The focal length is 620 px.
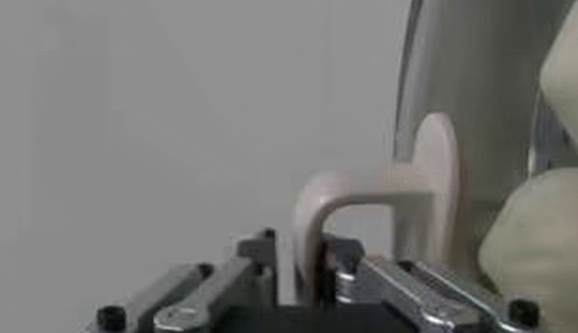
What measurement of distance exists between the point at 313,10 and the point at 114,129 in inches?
7.68

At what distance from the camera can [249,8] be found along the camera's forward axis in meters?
0.51

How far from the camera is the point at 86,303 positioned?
0.54 metres

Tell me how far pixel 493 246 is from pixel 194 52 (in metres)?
0.31

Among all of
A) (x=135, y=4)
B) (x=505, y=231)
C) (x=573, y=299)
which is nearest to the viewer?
(x=573, y=299)

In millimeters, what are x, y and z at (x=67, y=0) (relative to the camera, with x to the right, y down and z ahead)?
(-186, -138, 503)

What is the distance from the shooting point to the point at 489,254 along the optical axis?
11.19 inches

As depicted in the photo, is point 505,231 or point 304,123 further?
point 304,123

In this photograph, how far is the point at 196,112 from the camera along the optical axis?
520mm

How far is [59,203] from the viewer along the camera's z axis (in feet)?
1.72

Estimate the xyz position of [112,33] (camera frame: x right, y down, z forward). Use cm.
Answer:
(-14.8, -11.2, 50.8)

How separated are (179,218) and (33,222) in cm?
12.4

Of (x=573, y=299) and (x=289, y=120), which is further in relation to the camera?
(x=289, y=120)

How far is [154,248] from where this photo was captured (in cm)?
53.4

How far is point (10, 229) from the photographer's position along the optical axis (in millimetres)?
527

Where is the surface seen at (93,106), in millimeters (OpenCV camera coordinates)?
(-165, -50, 515)

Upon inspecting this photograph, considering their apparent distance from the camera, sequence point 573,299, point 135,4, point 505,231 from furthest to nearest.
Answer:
point 135,4 → point 505,231 → point 573,299

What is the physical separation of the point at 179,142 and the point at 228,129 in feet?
0.14

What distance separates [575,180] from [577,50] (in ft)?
0.22

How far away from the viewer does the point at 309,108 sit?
0.52 meters

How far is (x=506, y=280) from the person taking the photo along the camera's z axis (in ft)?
0.87

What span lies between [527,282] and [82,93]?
0.39 metres

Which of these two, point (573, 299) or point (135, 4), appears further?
point (135, 4)
